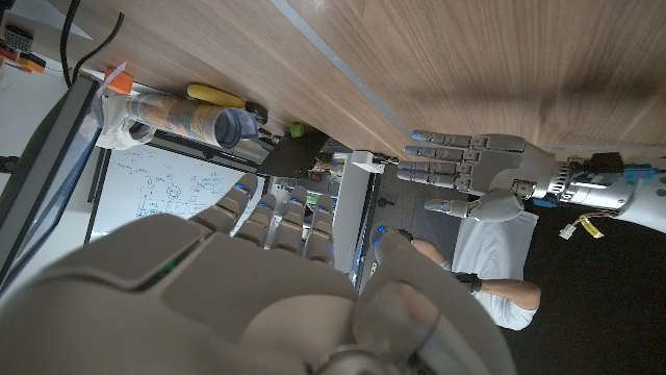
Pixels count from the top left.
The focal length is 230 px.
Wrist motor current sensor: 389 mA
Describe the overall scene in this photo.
The view appears turned on its side and shows an indoor workspace with a wood-grain surface and various items along it. Grey robotic hands reach into the frame, one of them very close to the camera. A person in a white top is partly visible in the background.
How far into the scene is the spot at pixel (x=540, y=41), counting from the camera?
About 0.245 metres.
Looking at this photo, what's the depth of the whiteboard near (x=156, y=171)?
About 1.606 metres.
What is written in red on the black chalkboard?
The board is white rather than black, and the writing on it is blue.
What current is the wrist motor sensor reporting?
389 mA
